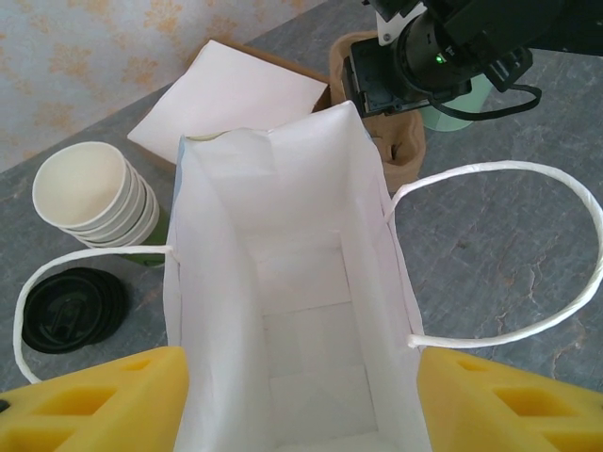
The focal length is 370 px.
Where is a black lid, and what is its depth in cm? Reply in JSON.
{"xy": [67, 312], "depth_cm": 41.7}
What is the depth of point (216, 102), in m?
0.514
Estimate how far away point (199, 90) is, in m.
0.523
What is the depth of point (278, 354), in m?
0.425
